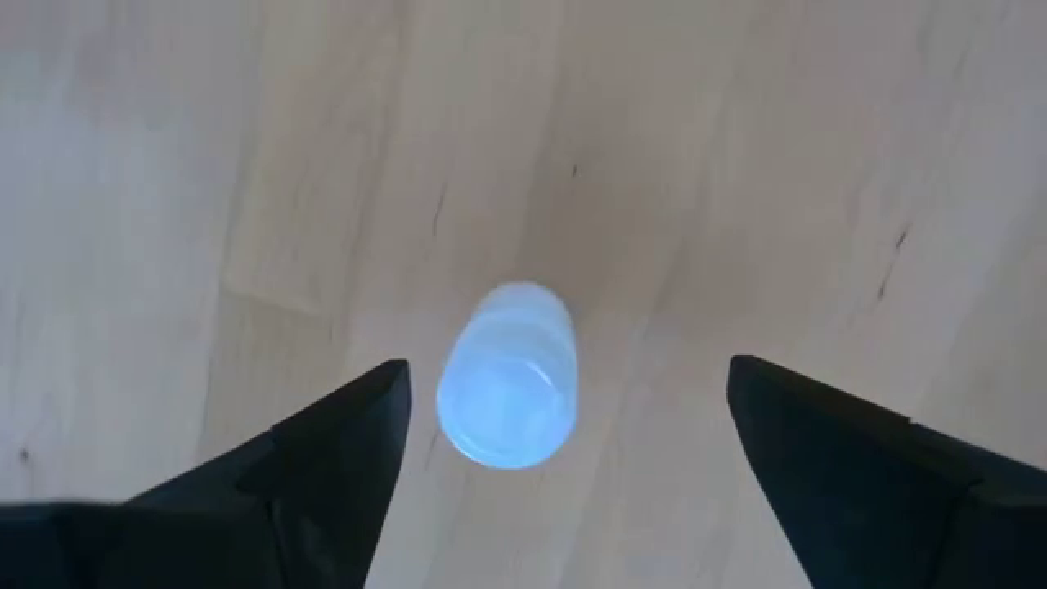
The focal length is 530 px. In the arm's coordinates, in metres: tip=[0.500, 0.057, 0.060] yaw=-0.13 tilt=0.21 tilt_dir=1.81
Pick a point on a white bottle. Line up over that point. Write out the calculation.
White bottle: pixel (507, 395)
Going straight down, the gripper lands at: (573, 362)
Error right in the picture ~ -0.014 m
Error up in the picture ~ -0.004 m
Picture right, in the arm's axes = (cos(yaw), sin(yaw)) = (cos(-0.13), sin(-0.13)) = (0.992, -0.130)
Picture up, in the arm's axes = (-sin(yaw), cos(yaw)) = (0.130, 0.992)
Move = error right * picture right + error up * picture up = -0.014 * (0.992, -0.130) + (-0.004) * (0.130, 0.992) = (-0.014, -0.002) m
Goal = tip + move = (0.500, 0.057) + (-0.014, -0.002) = (0.486, 0.055) m
Distance to move = sqrt((-0.014)**2 + (-0.002)**2) = 0.014 m
Lined up before the move (within 0.02 m)? 0.014 < 0.02, so yes
